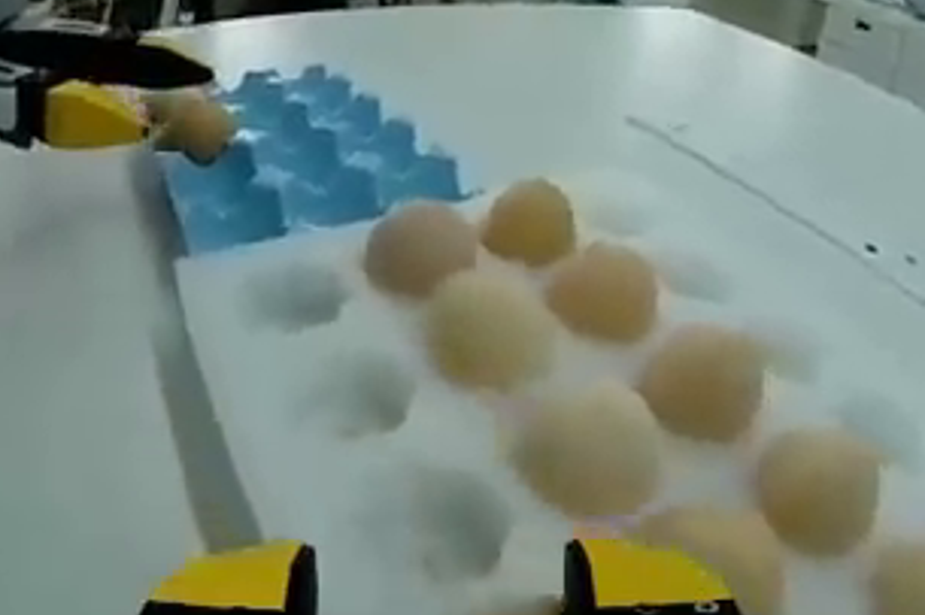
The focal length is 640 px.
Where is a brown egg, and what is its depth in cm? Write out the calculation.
Pixel: (423, 240)
Endpoints: (372, 277), (464, 218)
Size in pixels = √((464 - 372)² + (277 - 218)²) = 109 px
Actual size ≈ 4.1 cm
Distance from the camera = focal length · actual size / size in pixels = 640 · 4.1 / 109 = 24.1 cm
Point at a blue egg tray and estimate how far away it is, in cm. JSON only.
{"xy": [316, 162], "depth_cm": 33.6}
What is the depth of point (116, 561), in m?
0.16
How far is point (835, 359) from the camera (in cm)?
21.4
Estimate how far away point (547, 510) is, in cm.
15.6
